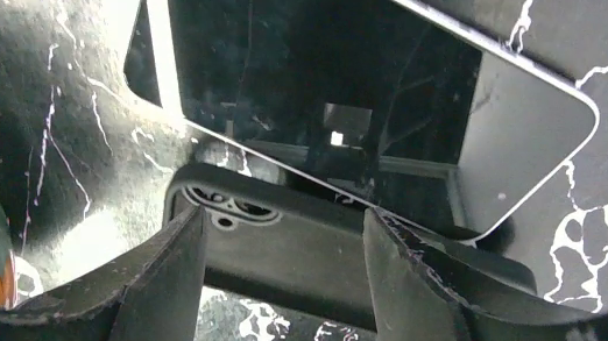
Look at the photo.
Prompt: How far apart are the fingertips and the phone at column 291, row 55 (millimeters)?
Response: 52

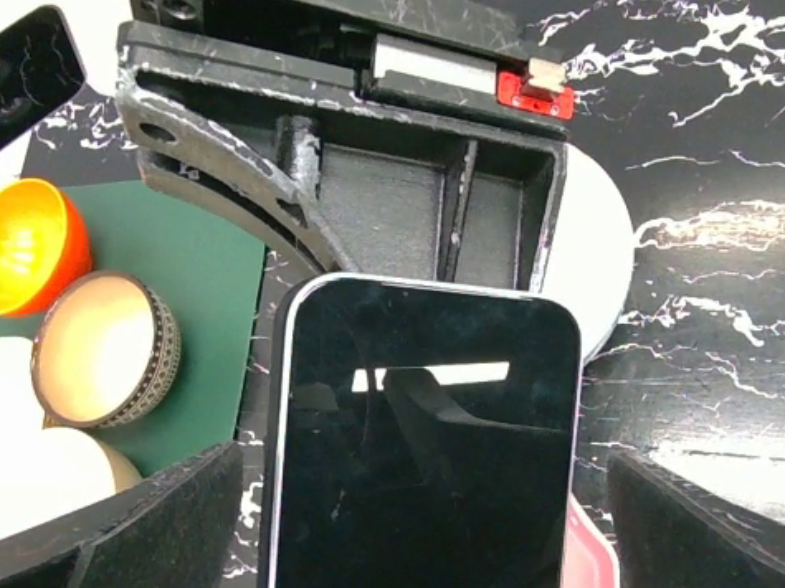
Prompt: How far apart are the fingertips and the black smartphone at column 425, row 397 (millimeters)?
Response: 17

